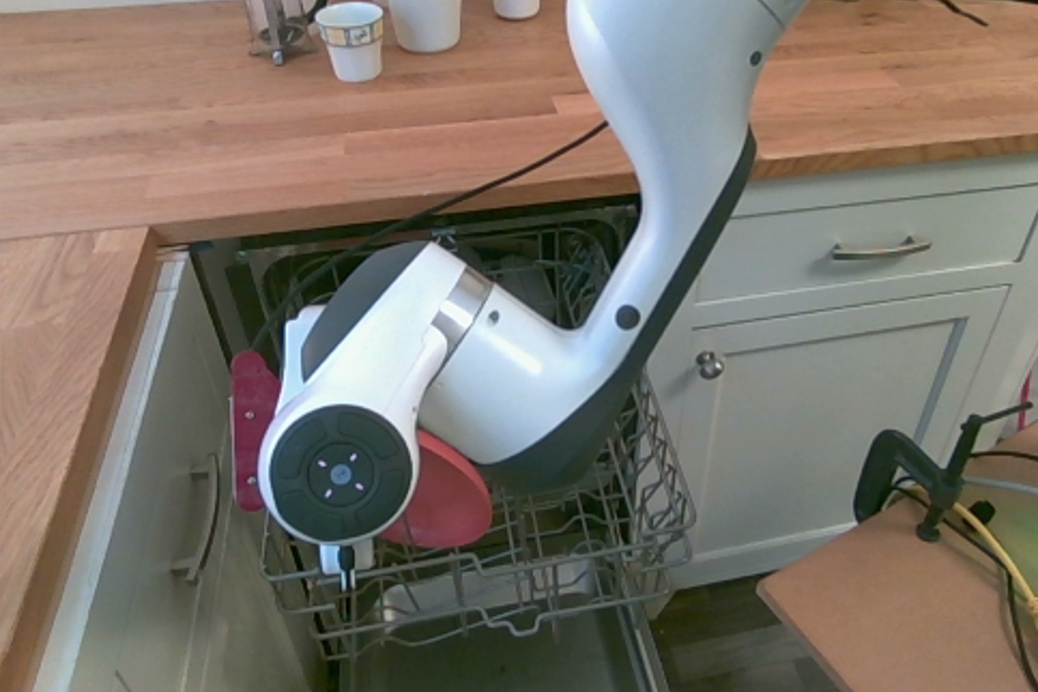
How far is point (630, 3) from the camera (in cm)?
38.7
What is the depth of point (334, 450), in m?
0.422
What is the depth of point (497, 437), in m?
0.488
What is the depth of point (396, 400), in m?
0.436
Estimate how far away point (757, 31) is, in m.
0.392
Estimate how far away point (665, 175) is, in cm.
42.7
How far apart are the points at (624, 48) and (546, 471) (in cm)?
24.3
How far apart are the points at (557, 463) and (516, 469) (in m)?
0.026
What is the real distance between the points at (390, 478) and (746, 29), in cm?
27.9
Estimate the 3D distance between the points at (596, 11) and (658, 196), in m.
0.098
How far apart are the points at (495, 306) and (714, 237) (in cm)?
13.3
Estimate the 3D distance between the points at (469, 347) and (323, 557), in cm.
21.7
